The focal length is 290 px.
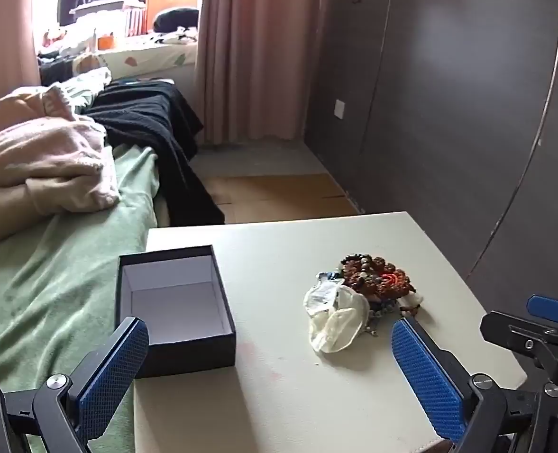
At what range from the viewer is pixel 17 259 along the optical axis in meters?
0.307

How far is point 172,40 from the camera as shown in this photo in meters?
1.347

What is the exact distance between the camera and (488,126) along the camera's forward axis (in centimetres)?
59.8

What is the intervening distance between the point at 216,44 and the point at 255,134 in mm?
610

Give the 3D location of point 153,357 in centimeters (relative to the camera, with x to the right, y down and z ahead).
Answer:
(-10.4, 10.9, 20.9)

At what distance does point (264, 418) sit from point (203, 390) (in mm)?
61

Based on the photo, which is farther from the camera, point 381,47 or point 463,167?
point 381,47

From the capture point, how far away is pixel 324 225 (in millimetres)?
453

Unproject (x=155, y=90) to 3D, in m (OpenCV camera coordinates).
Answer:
(-0.496, -0.557, 1.016)

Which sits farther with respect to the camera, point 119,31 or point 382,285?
point 119,31

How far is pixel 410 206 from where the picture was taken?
967 mm

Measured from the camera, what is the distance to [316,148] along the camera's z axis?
1.702 metres

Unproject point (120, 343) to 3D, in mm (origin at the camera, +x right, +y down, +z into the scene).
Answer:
(-52, 39, 81)

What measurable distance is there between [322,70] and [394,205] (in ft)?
3.086

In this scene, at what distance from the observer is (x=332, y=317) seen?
0.287m

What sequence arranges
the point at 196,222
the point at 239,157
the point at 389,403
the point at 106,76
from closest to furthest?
the point at 389,403
the point at 196,222
the point at 106,76
the point at 239,157

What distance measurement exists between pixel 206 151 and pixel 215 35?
687 mm

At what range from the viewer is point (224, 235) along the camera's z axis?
1.349 feet

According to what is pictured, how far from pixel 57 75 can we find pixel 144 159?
137.4 centimetres

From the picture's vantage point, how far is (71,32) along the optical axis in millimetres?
1541

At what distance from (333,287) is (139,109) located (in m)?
0.878

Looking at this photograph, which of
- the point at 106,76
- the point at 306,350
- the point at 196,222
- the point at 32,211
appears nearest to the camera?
the point at 306,350

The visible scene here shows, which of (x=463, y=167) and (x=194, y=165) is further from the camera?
(x=194, y=165)
